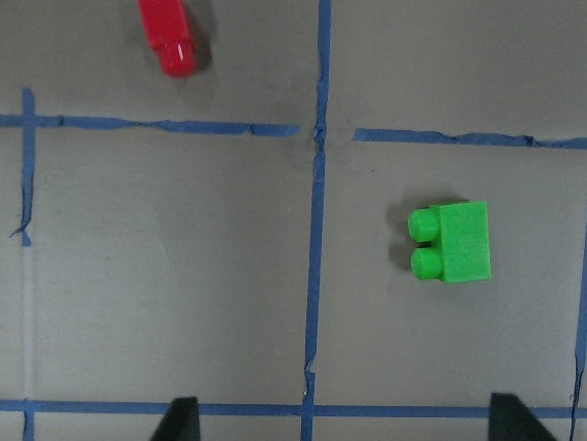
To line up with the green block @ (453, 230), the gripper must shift right.
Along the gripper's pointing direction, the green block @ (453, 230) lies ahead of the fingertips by 9in.
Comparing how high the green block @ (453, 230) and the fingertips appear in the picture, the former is higher.
